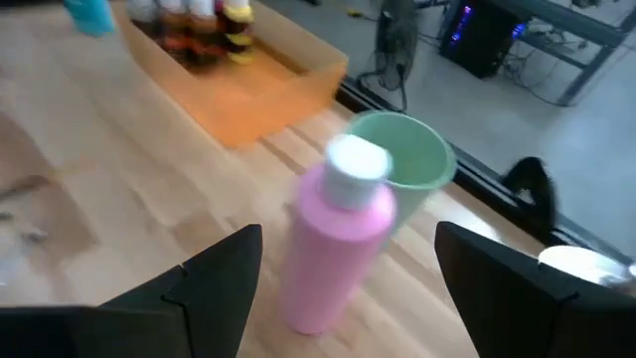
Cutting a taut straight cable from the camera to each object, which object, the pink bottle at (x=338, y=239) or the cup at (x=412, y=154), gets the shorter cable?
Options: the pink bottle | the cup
the pink bottle
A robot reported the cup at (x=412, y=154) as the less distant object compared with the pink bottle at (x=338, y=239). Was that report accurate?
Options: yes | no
no
